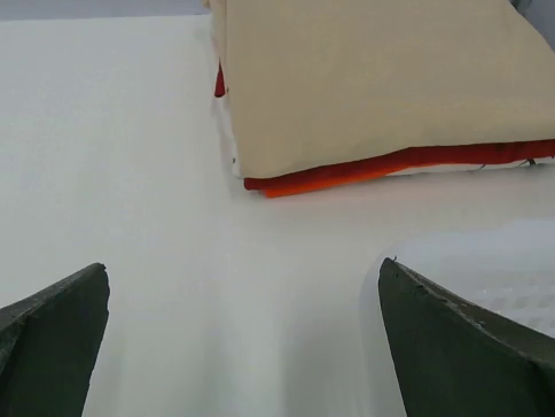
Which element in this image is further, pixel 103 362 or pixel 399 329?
pixel 103 362

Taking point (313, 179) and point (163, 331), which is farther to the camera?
point (313, 179)

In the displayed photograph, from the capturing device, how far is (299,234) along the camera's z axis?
0.980 feet

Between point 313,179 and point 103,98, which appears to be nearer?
point 313,179

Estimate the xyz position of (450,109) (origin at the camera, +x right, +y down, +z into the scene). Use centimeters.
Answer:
(10.6, -6.1, 28.2)

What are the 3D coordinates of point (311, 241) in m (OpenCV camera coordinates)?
(0.022, 0.022, 0.296)

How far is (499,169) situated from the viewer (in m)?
0.340

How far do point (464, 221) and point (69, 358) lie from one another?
0.881ft

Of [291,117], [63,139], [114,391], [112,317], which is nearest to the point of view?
[114,391]

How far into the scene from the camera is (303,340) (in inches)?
9.94

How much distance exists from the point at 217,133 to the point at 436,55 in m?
0.170

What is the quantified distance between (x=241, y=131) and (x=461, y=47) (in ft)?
0.535

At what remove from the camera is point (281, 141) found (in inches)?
11.22

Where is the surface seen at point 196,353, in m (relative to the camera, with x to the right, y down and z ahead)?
(-0.045, 0.080, 0.246)

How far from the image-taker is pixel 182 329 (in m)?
0.254

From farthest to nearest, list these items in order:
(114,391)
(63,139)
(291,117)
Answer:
(63,139) > (291,117) > (114,391)

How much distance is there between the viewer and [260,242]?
29.4 cm

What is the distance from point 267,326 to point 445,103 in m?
0.174

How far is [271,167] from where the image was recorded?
0.281 m

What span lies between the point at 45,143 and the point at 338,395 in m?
0.287

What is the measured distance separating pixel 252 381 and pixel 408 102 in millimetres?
192

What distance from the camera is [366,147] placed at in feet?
0.913

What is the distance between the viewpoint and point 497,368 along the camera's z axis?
81 millimetres
